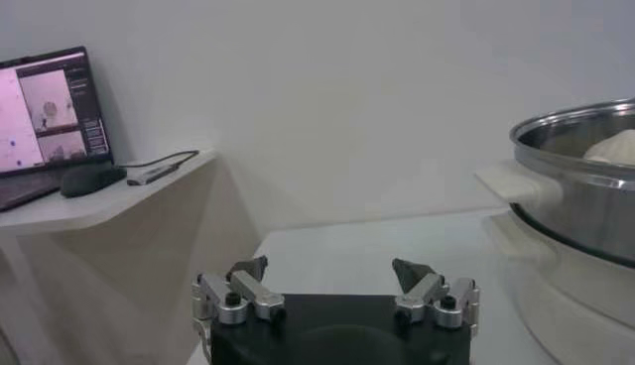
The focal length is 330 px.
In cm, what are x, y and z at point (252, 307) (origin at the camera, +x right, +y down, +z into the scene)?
(-3.2, 5.9, 15.5)

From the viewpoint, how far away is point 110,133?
77.0 centimetres

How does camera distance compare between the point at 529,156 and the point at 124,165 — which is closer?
the point at 529,156

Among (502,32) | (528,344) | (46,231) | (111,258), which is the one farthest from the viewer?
(111,258)

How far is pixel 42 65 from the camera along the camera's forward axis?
73.1 centimetres

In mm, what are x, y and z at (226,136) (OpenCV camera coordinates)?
(-204, -105, 720)

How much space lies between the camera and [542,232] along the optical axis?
29.5 cm

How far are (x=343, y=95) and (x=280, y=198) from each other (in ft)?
0.866

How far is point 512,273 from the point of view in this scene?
0.467 metres

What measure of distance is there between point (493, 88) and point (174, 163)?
61.8cm

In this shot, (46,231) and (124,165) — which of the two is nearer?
(46,231)

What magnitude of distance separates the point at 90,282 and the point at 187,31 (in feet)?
2.398

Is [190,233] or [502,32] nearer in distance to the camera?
[502,32]

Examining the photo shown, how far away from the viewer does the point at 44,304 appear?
961mm

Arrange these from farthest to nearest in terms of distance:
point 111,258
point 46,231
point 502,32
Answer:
point 111,258
point 502,32
point 46,231

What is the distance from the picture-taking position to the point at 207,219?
0.785m

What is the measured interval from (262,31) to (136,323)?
85.3 cm

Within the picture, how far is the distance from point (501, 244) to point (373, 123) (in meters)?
0.386

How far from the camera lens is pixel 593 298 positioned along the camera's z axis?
269 millimetres

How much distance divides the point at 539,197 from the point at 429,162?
1.278 ft

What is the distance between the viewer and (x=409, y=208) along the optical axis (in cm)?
69.1

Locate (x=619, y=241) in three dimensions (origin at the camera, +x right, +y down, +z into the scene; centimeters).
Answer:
(22.1, 4.2, 23.7)

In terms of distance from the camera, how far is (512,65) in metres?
0.590
